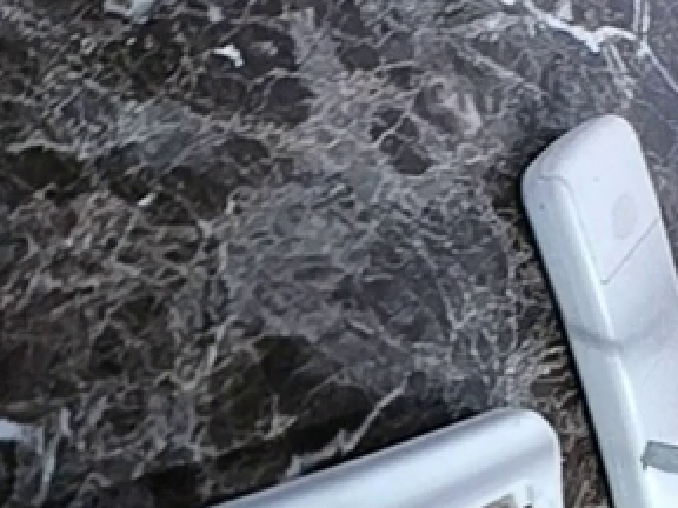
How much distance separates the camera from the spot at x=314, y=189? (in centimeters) 16.2 centimeters.
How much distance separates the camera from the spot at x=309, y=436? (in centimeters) 15.4 centimeters.
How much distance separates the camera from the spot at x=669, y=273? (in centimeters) 23.8 centimeters.
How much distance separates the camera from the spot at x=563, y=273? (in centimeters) 20.8 centimeters.
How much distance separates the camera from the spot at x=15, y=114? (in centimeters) 12.0 centimeters.
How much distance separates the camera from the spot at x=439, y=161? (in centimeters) 19.1 centimeters.
